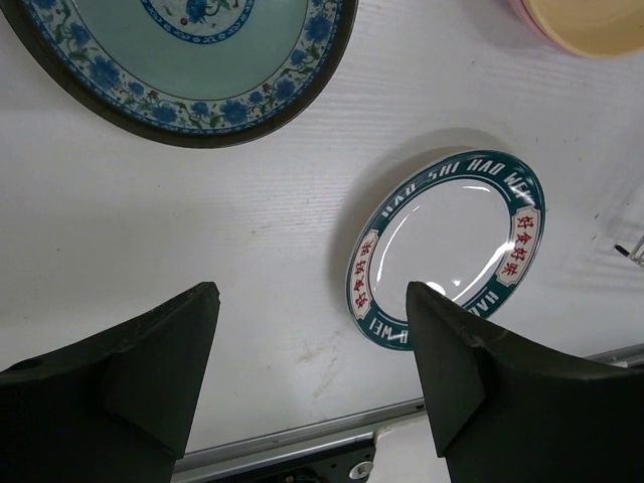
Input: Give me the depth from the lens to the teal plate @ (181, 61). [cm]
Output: 18.7
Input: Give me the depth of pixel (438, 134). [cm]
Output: 26.7
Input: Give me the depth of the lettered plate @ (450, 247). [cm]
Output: 31.6
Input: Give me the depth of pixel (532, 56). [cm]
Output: 26.2
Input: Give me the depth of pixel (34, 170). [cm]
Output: 19.4
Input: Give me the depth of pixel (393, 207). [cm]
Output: 26.9
